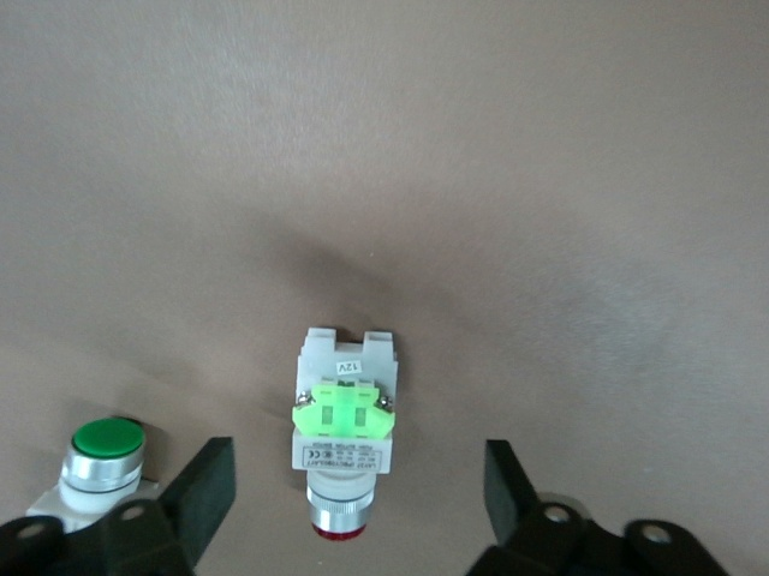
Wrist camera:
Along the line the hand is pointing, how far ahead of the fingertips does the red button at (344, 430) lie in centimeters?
The approach depth from the fingertips to the red button at (344, 430) is about 0.9 cm.
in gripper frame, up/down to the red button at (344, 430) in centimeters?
In the gripper's frame, the red button at (344, 430)'s up/down displacement from the approach line is 1.1 cm up.
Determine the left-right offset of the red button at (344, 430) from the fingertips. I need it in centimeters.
With respect to the gripper tips, the lateral displacement of the red button at (344, 430) is 0.6 cm left.
